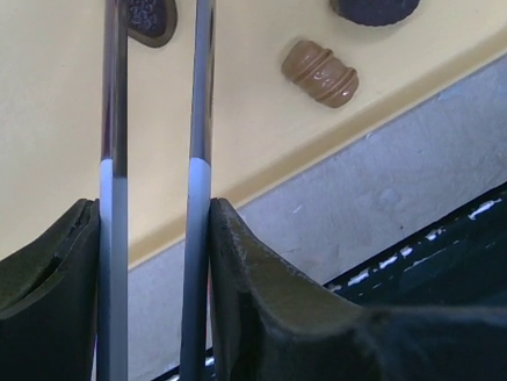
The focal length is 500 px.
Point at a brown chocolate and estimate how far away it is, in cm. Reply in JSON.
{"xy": [313, 67], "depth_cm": 21.4}
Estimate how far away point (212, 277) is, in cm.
13.1
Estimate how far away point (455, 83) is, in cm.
23.2
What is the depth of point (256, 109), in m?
0.231
